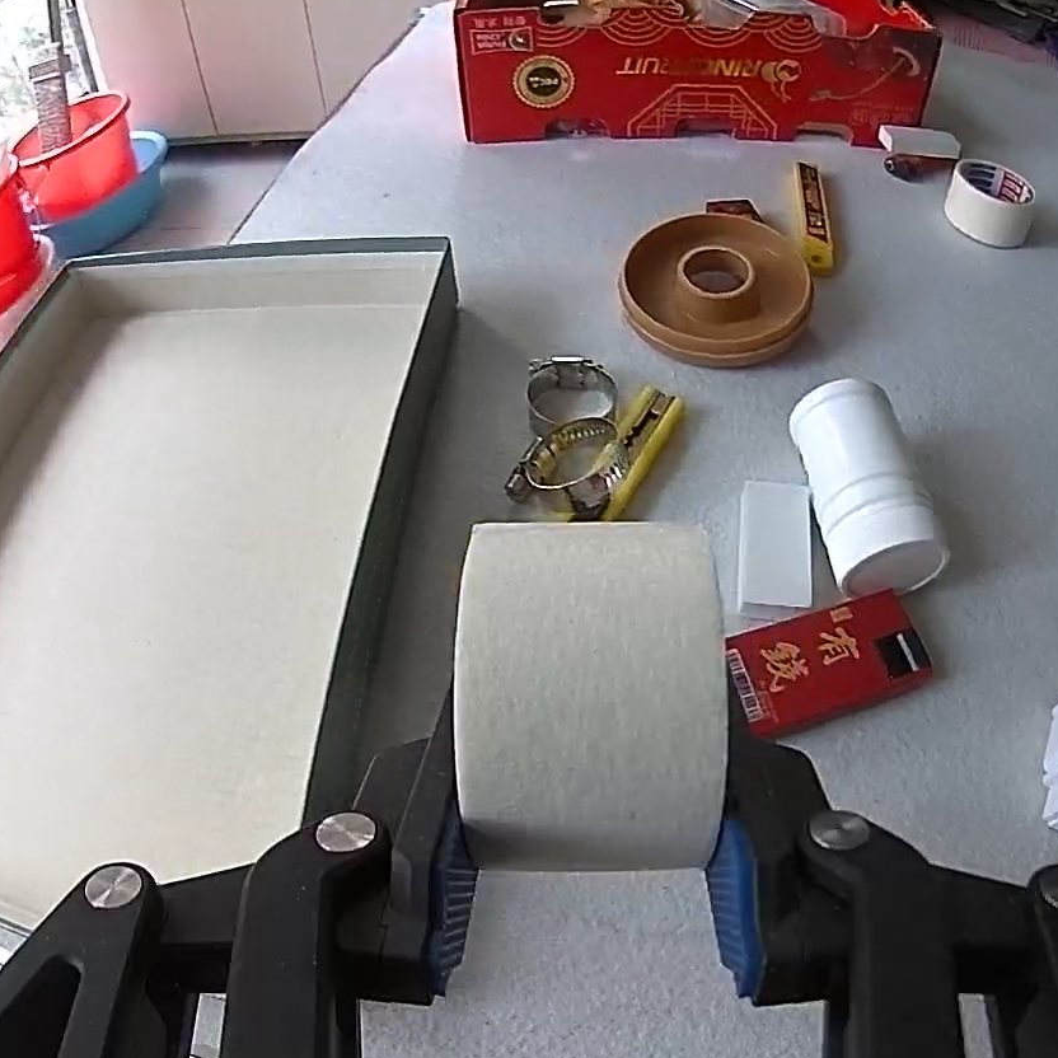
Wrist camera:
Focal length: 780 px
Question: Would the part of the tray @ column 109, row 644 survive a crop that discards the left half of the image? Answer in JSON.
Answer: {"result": "no"}

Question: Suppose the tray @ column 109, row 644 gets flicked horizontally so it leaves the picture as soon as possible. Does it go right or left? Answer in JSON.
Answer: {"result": "left"}

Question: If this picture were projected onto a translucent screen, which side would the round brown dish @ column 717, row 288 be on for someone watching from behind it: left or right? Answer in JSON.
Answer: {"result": "left"}

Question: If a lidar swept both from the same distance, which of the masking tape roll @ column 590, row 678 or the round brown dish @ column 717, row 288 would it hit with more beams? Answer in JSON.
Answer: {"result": "the round brown dish"}

